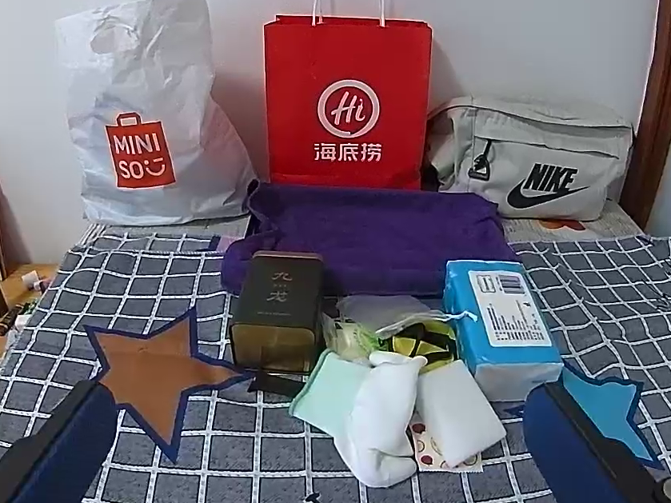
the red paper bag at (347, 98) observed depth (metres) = 0.654
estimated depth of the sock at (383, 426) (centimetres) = 35.9
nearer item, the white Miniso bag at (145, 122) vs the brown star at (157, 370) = brown star
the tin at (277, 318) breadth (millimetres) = 80
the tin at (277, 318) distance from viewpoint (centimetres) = 44.1
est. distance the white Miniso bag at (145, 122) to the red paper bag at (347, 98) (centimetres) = 27.2
